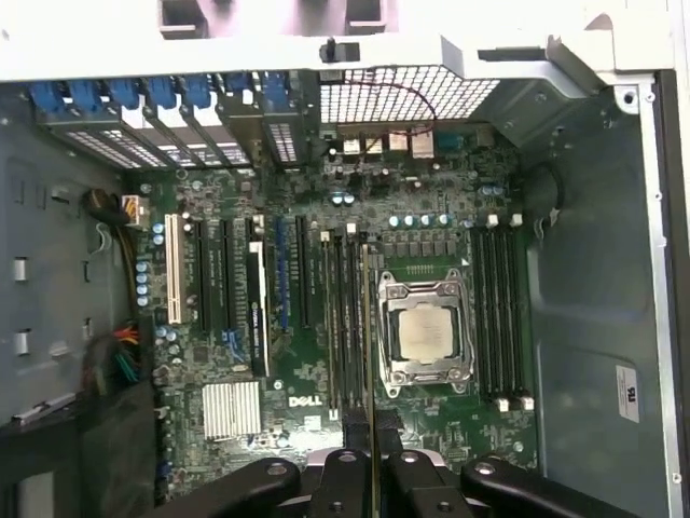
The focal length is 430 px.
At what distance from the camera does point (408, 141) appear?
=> ~13.1in
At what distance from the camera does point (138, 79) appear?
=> ~9.0in
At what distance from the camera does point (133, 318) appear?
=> ~12.9in
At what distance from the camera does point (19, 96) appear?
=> ~8.9in
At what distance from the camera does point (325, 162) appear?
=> ~13.9in
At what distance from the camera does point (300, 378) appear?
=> ~13.6in
